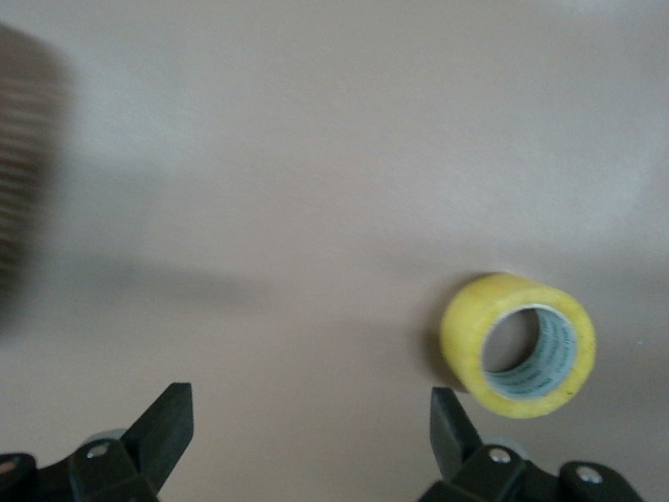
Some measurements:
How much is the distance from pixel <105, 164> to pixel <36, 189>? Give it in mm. 57 mm
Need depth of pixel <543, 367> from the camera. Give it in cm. 35 cm
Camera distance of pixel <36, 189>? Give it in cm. 31 cm
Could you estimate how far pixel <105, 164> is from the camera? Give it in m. 0.31 m
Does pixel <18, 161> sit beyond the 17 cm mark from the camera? yes
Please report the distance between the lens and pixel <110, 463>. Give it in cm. 10 cm
